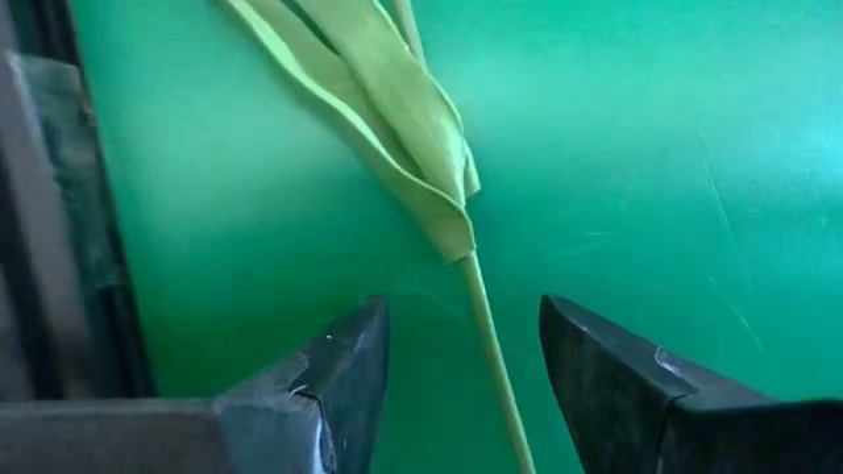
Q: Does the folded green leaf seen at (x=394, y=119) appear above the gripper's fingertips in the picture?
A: yes
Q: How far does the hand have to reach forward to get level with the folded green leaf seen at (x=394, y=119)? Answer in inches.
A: 0.6in
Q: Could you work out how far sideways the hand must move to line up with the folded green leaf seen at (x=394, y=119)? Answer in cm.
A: 1.8cm left
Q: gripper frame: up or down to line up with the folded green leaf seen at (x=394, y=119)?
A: up
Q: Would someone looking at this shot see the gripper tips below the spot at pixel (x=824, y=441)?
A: no
